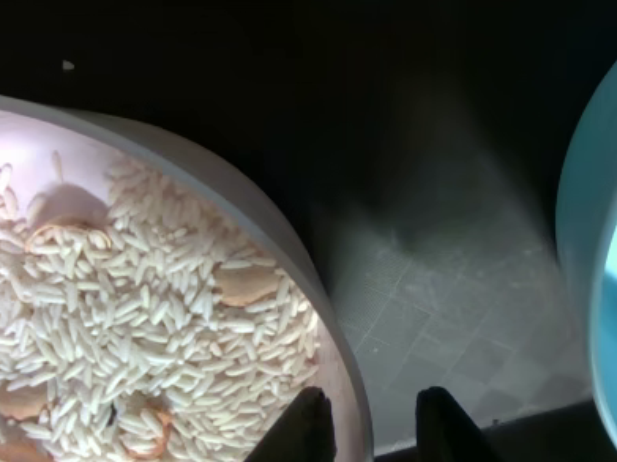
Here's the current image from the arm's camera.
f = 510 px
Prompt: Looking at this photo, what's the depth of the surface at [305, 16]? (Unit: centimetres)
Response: The surface at [305, 16] sits about 10.6 cm away.

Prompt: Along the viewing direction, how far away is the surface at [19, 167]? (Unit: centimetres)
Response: 11.7 cm.

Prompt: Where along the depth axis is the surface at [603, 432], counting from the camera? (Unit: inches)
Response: Somewhere near 5.3 in.

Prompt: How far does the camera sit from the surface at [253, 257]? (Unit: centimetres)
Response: Close to 11.5 cm.

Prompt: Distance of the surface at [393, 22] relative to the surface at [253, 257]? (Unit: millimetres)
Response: Close to 58 mm.

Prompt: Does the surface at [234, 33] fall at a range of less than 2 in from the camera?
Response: no

